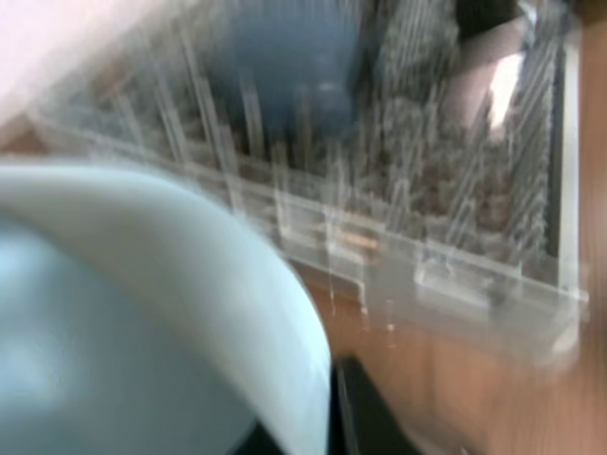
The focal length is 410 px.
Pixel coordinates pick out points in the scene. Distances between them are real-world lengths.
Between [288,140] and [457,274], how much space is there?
0.227 m

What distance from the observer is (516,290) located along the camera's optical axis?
268 mm

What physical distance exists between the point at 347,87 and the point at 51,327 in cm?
36.2

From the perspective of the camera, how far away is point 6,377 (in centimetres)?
11.8

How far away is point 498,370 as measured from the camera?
32.0cm

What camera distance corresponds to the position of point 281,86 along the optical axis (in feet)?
1.305

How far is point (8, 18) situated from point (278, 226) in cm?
39.4

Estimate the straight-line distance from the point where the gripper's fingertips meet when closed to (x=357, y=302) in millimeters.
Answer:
265

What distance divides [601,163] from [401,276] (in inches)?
13.60

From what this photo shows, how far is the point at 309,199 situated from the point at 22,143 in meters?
0.370

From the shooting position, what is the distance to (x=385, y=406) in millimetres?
67

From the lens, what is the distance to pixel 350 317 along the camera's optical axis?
349 mm

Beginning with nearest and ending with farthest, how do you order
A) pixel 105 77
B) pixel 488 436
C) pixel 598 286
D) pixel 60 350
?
pixel 60 350 < pixel 488 436 < pixel 598 286 < pixel 105 77

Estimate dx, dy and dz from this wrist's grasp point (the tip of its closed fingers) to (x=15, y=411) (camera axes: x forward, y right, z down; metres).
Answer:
(0.023, -0.085, 0.017)

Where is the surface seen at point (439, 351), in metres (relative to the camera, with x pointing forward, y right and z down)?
(0.331, 0.112, 0.102)

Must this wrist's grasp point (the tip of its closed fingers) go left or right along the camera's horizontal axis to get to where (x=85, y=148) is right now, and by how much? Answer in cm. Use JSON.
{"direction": "left", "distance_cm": 18.7}

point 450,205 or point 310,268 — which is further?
point 450,205

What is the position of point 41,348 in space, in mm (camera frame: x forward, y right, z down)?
(121, -75, 34)

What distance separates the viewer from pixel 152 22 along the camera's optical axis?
1.473 feet

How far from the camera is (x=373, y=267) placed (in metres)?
0.313

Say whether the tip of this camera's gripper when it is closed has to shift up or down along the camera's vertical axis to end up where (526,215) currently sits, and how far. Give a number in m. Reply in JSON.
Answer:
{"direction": "up", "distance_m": 0.046}

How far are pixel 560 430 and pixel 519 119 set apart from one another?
0.335 meters

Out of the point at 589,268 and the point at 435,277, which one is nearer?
the point at 435,277

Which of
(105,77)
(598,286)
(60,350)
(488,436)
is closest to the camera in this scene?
(60,350)

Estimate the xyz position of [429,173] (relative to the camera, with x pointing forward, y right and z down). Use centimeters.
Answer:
(43.0, 13.4, -5.7)

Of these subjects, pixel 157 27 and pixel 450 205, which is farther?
pixel 157 27

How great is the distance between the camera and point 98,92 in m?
0.393
